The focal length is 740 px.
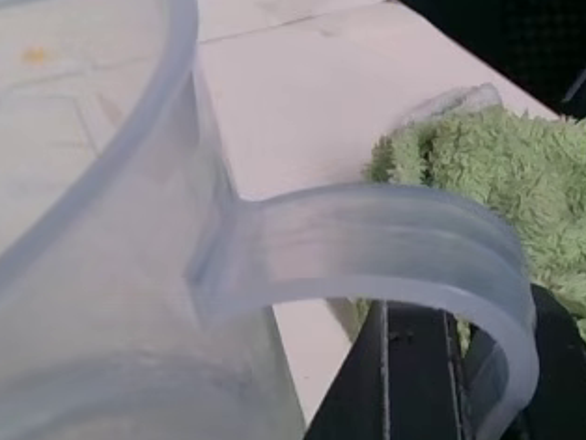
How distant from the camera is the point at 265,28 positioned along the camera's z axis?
0.344 m

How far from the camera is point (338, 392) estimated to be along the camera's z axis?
0.068 metres

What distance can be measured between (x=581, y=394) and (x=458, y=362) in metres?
0.012

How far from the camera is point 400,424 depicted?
6.2 centimetres

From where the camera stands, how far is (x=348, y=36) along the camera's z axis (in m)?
0.343

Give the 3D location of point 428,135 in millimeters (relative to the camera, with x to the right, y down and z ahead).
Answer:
(40, -25, 218)

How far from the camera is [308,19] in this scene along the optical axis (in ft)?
1.164

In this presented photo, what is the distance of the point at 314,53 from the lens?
0.328 m

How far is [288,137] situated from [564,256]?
119mm

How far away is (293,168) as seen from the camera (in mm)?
250

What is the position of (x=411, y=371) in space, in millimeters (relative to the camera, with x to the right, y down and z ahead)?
(11, 14, 67)

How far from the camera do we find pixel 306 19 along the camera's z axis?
355mm

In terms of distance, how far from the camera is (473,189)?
0.649 feet

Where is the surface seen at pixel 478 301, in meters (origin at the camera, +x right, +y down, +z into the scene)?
(0.018, 0.008, 0.071)
